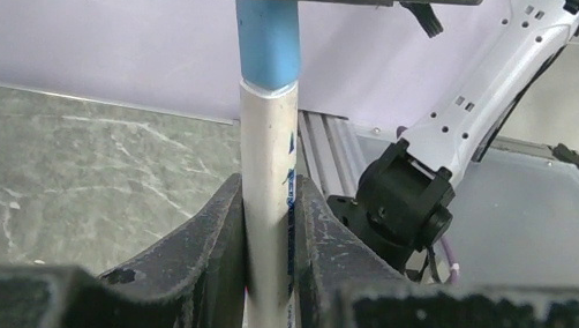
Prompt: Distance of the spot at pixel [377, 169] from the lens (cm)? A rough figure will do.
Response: approx. 47 centimetres

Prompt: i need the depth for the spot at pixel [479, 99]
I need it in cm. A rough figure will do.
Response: approx. 44 centimetres

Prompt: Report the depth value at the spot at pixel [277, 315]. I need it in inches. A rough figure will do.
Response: approx. 5 inches

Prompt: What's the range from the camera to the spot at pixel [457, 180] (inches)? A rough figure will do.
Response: approx. 18 inches

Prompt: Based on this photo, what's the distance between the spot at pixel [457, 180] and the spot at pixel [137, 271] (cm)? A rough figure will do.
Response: approx. 42 centimetres

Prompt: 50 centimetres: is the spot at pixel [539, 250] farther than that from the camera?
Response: yep

